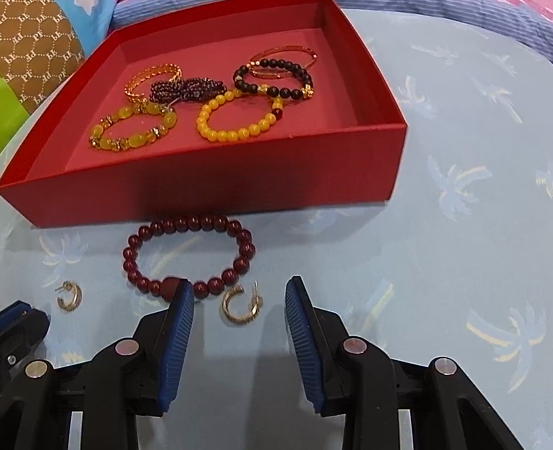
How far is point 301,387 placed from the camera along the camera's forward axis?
0.379 feet

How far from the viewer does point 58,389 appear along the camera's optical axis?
0.06 metres

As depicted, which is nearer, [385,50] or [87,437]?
[87,437]

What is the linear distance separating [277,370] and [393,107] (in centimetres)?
12.3

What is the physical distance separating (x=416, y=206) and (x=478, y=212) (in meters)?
0.04

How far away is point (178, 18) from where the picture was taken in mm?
265

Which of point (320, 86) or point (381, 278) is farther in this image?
point (320, 86)

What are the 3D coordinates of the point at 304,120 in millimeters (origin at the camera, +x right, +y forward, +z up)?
(20, 197, 69)

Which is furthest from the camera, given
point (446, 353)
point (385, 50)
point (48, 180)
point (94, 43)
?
point (94, 43)

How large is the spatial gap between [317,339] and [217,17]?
317 millimetres

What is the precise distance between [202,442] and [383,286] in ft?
0.34

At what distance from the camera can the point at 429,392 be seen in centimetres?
6.7

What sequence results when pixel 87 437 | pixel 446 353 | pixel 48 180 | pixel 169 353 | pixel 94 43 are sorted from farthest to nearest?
1. pixel 94 43
2. pixel 48 180
3. pixel 446 353
4. pixel 169 353
5. pixel 87 437

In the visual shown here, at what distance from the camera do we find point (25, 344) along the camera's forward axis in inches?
4.47

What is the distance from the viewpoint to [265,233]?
0.16m

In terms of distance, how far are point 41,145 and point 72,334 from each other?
0.481 ft

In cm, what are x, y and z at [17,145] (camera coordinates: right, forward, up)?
(-29.4, 25.5, 9.0)

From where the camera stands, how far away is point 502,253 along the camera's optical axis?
0.13 metres

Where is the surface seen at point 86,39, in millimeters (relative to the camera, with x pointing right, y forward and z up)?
(-289, 353, 290)

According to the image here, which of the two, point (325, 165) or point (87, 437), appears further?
point (325, 165)

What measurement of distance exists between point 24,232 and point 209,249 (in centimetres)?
16.1

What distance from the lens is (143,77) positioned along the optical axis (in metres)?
0.27

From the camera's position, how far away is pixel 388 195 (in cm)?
15.0
